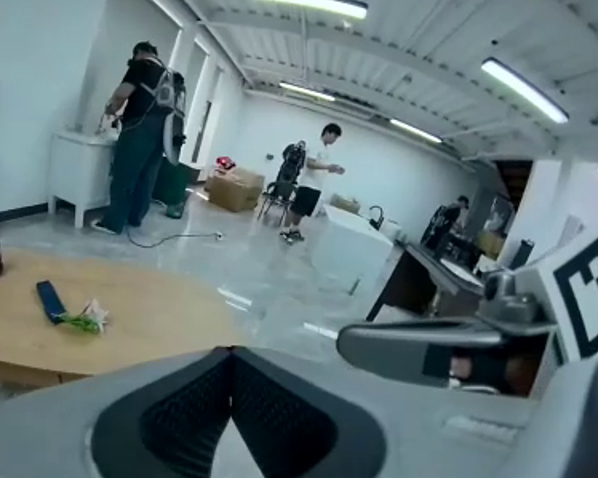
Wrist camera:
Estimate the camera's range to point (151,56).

1466 mm

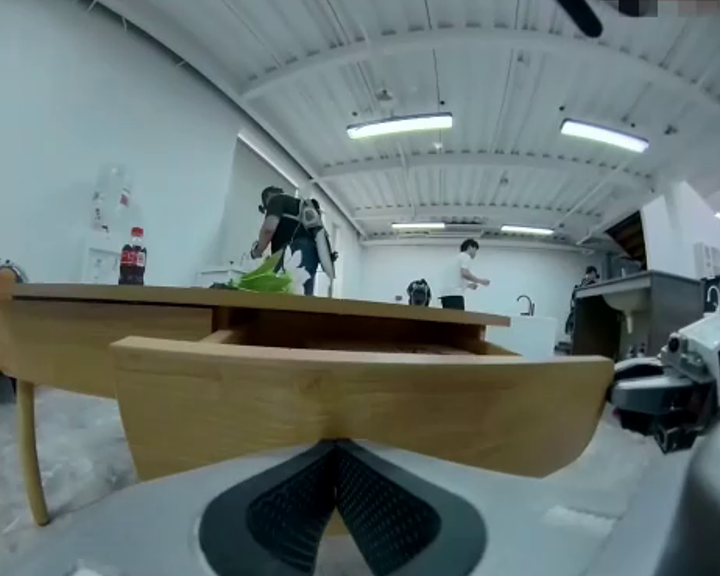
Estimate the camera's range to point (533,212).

4394 mm

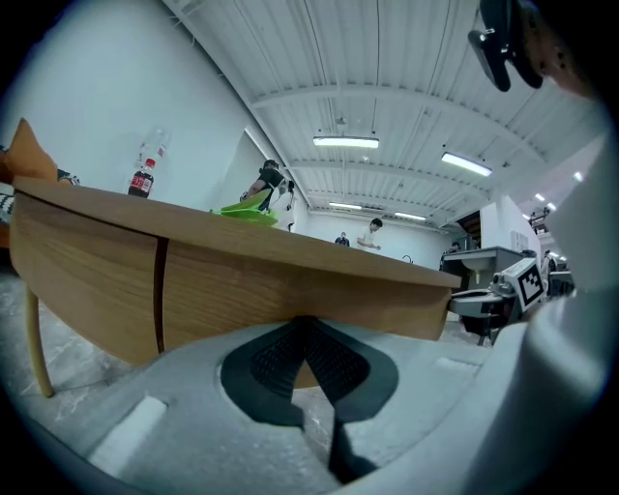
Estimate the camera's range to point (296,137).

2779 mm

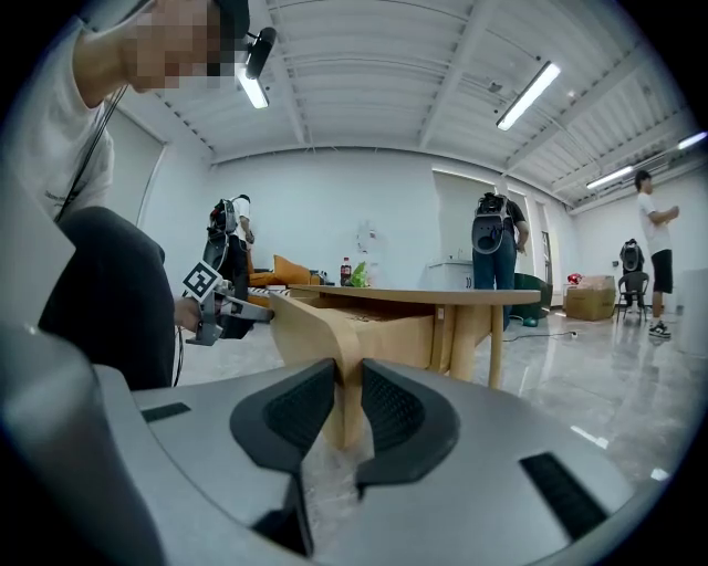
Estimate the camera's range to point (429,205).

2363 mm

